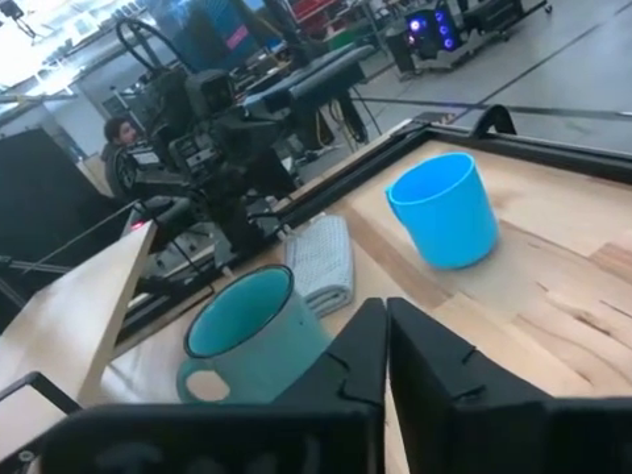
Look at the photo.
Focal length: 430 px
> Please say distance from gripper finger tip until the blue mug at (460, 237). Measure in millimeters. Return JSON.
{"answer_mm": 306}
